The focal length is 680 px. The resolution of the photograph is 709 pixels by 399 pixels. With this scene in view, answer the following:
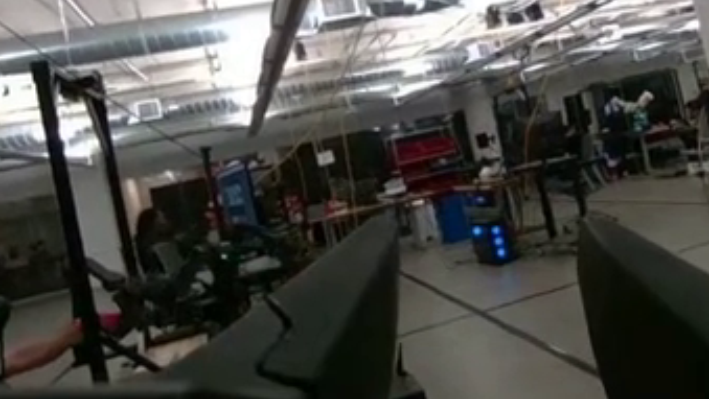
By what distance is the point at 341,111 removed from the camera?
616.0cm

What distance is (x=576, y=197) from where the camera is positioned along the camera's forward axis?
6.006 meters

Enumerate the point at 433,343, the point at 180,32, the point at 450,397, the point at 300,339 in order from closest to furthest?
the point at 300,339, the point at 450,397, the point at 433,343, the point at 180,32

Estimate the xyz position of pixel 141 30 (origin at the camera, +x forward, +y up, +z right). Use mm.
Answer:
(5403, 1327, -1646)

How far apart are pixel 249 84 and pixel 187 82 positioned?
1.751ft

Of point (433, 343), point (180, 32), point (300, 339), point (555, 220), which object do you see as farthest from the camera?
point (555, 220)

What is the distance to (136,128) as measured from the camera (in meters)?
6.082

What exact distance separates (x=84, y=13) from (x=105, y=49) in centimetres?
30.2

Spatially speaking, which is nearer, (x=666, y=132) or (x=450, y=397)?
(x=450, y=397)

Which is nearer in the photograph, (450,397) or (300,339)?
(300,339)

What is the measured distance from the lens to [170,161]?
20.051 feet

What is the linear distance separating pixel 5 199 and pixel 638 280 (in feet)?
21.361

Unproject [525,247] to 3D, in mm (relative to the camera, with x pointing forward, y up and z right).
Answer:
(6244, -443, 1595)

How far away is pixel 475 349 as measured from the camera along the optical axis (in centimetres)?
443.7

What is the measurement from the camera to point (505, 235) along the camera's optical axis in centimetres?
627.0

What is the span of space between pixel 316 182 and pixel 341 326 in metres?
6.042

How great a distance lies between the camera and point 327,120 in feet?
20.161

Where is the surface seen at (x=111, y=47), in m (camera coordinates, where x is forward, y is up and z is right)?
(5.434, 1.197, -1.869)

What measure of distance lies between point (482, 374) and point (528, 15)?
3.371 meters

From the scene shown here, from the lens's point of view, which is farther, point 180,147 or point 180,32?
point 180,147

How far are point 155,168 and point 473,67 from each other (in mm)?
2944

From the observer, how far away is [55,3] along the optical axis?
5.082 meters

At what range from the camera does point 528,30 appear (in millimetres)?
5939
